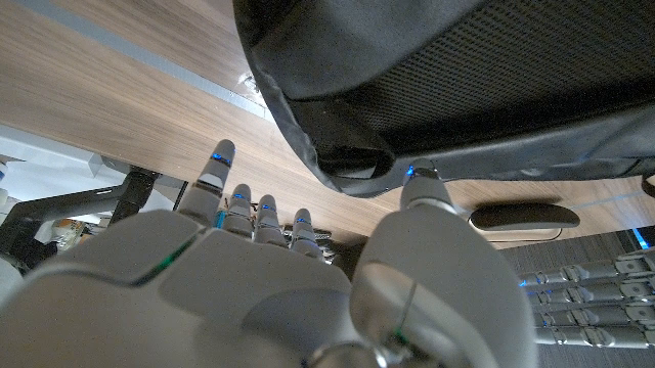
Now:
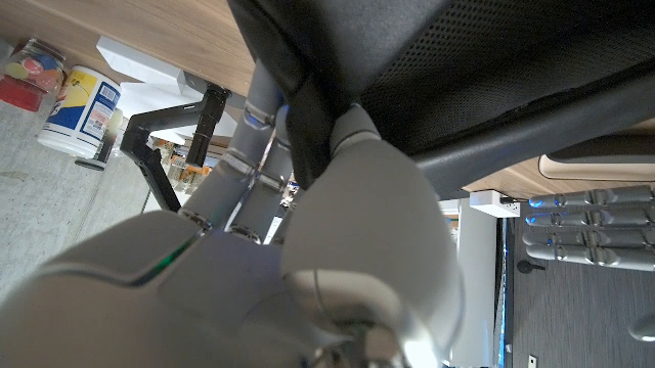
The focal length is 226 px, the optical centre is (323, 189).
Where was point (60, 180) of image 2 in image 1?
out of view
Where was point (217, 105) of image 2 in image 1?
[142, 188]
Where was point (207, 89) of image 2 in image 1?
[130, 170]
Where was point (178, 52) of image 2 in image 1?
[91, 137]
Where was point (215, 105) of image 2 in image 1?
[140, 188]
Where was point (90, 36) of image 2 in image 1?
out of view
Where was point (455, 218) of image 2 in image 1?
hidden
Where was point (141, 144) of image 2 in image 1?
[26, 240]
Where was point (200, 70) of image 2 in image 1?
[120, 154]
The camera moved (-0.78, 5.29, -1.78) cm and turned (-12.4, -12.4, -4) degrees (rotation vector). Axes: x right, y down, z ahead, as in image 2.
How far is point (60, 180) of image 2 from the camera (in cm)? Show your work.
In image 1: out of view, so can't triangulate
Depth by eye: about 90.8 cm
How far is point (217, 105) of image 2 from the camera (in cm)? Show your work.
In image 1: (142, 188)
Lens distortion: small, but non-square pixels can throw off triangulation
Depth by eye: about 52.6 cm
